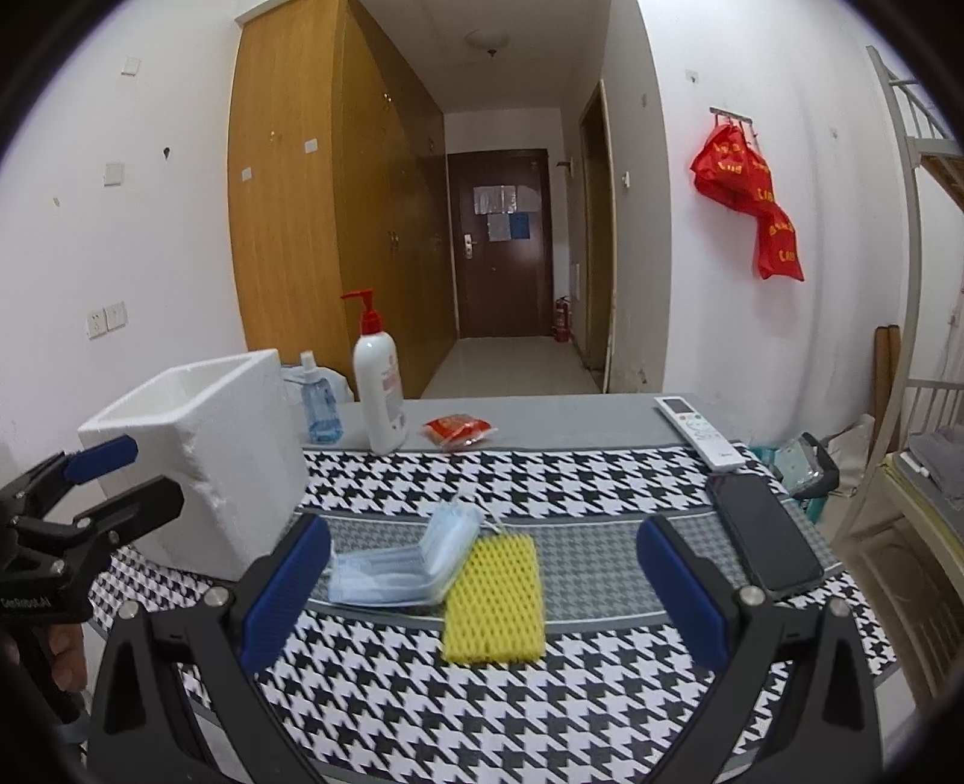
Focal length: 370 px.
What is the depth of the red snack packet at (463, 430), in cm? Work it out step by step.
Real size ≈ 8.5 cm
Edges: (427, 437), (491, 425)
Size in the image = √((491 − 427)² + (437 − 425)²) = 65 px
Distance from the camera = focal length × real size / size in the image = 370 × 8.5 / 65 = 48.4 cm
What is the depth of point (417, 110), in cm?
211.0
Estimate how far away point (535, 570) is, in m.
0.259
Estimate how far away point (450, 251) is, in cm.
357.2
